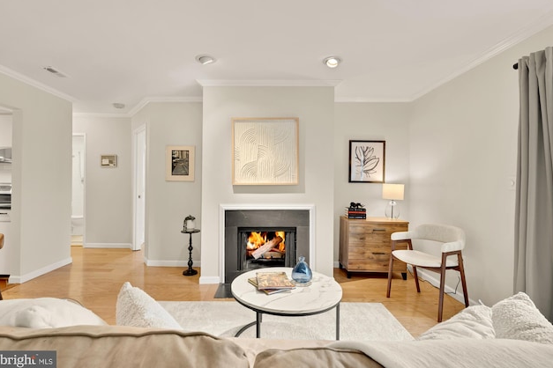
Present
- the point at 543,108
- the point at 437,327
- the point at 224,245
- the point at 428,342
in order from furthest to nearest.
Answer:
the point at 224,245 > the point at 543,108 > the point at 437,327 > the point at 428,342

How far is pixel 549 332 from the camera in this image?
0.74 m

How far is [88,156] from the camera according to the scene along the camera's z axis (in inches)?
197

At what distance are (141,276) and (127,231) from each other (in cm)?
172

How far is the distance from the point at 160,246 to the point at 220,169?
1.66 meters

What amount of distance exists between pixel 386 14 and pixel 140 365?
2.40m

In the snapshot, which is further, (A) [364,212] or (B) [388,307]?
(A) [364,212]

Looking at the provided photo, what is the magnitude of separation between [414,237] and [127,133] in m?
4.99

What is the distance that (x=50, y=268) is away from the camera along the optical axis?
3.74 metres

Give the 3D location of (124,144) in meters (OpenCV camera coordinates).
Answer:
(-2.79, -0.72, 5.01)

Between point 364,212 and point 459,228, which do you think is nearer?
point 459,228

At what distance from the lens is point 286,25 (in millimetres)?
2130

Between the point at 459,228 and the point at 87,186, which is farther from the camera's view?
the point at 87,186

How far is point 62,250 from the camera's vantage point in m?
3.96

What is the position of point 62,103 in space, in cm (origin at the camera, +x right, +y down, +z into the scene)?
(-309, -117, 393)

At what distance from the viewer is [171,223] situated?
4.05m

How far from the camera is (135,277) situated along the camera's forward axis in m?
3.53

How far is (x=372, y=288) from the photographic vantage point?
3207mm

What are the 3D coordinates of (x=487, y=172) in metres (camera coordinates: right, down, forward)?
(2.04, -0.12, 2.61)

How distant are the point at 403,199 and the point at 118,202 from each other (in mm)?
4799

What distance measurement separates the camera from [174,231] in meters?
4.05

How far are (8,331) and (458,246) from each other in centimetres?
302

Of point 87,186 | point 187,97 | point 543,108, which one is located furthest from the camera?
point 87,186
